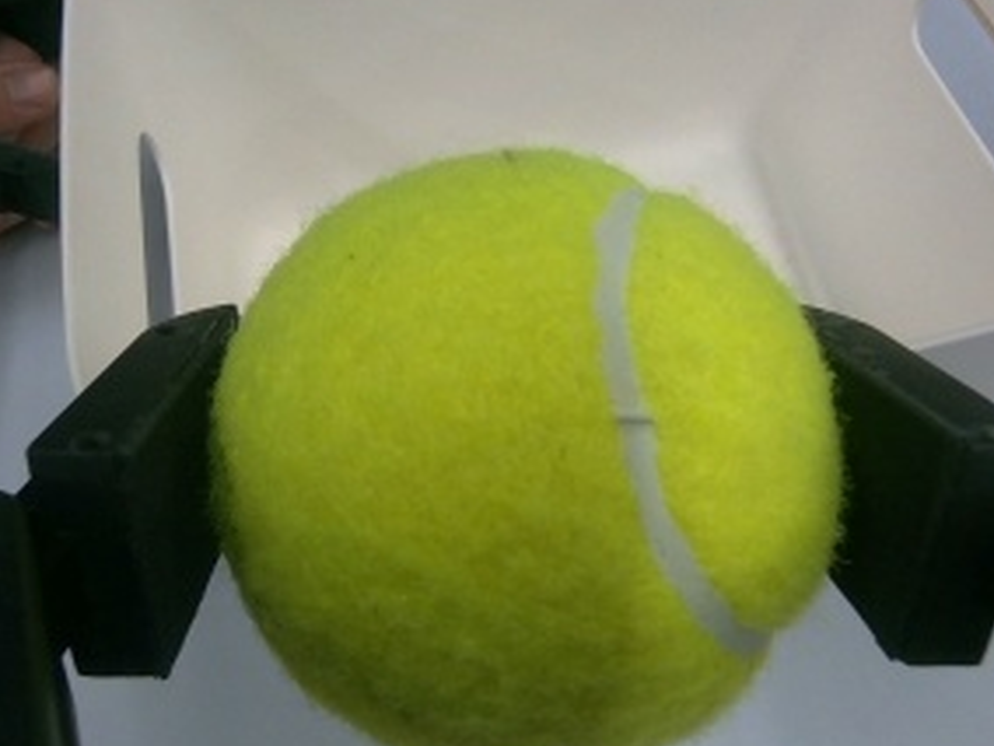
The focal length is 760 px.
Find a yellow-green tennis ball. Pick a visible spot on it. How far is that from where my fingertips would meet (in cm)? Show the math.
Where the fingertips would meet: at (507, 415), depth ≈ 11.2 cm
Yellow-green tennis ball: at (526, 436), depth ≈ 6.7 cm
Forward = object depth − fingertip depth = 6.7 − 11.2 = -4.5 cm
Right of the fingertips ≈ -0.2 cm
Down from the fingertips ≈ -0.1 cm
Total distance = √(forward² + right² + down²) = √((-4.5)² + (-0.2)² + (-0.1)²) = 4.5 cm
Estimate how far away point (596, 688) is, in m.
0.069
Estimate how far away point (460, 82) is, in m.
0.302
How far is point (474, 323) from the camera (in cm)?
7.0
